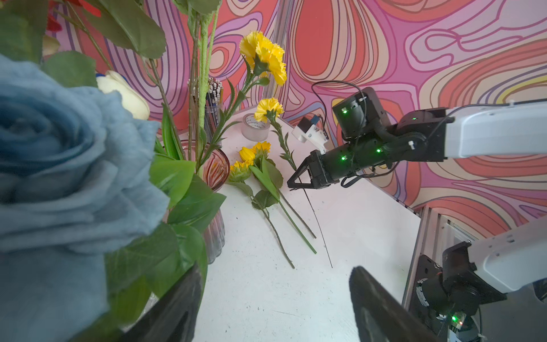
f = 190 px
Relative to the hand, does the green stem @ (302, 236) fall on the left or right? Right, that's it.
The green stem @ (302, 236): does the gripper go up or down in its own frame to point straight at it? You'd move down.
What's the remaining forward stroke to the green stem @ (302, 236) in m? Close to 0.273 metres.
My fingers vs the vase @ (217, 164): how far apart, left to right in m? 0.082 metres to the left.
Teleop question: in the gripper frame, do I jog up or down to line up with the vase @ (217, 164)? You'd move down.
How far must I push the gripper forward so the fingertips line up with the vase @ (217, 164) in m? About 0.184 metres along the axis.
